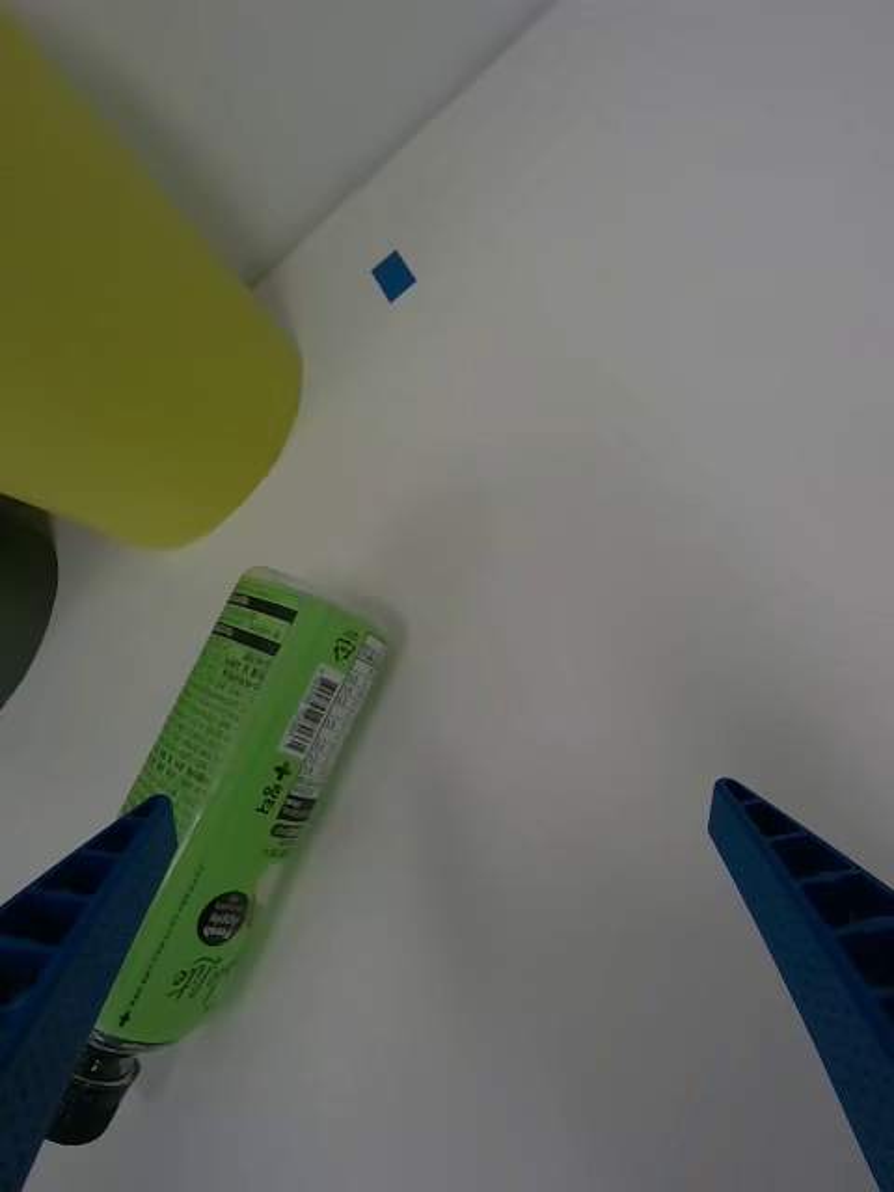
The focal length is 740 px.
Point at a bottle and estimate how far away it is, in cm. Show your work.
Position in the image: (259, 783)
Edge pixels: (59, 1143), (323, 597)
Size in the image = sqrt((323 - 59)**2 + (1143 - 597)**2) = 606 px
Physical size ~ 20.7 cm
Depth = focal length * physical size / size in the image = 740 * 20.7 / 606 = 25.3 cm
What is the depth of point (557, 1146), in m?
0.203
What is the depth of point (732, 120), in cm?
32.4
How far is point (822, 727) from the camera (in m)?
0.211
